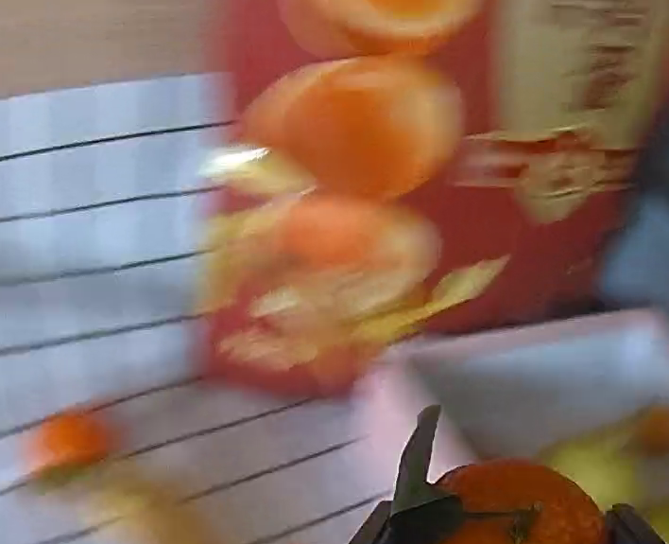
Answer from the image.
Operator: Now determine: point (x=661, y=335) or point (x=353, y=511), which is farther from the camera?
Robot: point (x=661, y=335)
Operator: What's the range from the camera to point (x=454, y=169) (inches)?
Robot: roughly 13.2 inches
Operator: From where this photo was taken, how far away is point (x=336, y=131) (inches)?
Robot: roughly 12.5 inches
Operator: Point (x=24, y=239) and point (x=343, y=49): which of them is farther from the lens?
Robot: point (x=24, y=239)
